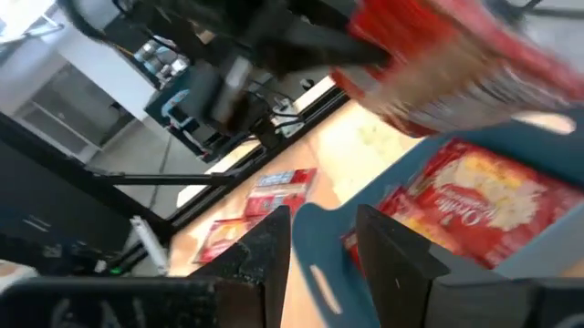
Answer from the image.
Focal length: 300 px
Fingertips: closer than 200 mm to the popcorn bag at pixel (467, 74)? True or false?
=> True
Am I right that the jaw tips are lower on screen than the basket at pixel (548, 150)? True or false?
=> True.
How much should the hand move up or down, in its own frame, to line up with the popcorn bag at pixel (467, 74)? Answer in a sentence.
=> The up/down offset of the popcorn bag at pixel (467, 74) from the tool axis, in the end effector's frame, is 47 mm up.
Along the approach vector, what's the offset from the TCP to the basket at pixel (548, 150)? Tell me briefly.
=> About 176 mm, forward only.
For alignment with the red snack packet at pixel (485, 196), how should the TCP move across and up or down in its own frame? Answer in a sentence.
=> The gripper should go 182 mm right and 75 mm down.
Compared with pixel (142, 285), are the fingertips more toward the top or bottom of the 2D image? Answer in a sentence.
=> The fingertips are nearer the top of the 2D image than pixel (142, 285).
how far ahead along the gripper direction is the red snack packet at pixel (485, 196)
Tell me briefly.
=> 168 mm forward.
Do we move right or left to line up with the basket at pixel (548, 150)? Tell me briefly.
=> Looks like right.
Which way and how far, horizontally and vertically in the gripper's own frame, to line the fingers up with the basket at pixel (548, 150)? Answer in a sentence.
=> To center the basket at pixel (548, 150) on the tool axis, the gripper moves 238 mm right and 30 mm down.
